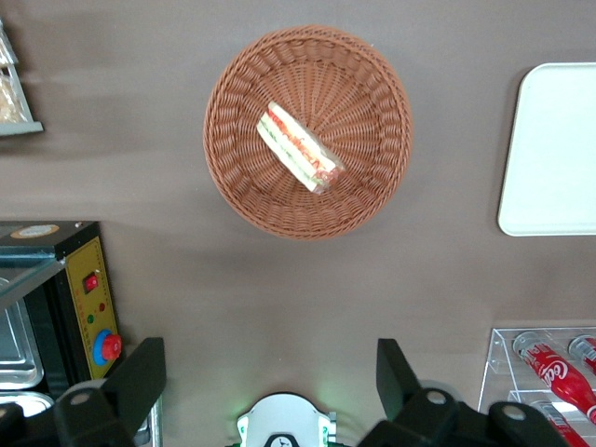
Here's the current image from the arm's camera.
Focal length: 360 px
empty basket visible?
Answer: no
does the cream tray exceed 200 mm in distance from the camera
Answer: yes
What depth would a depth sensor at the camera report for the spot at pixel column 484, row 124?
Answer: About 561 mm.
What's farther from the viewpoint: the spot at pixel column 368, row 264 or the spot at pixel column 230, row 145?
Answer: The spot at pixel column 368, row 264 is more distant.
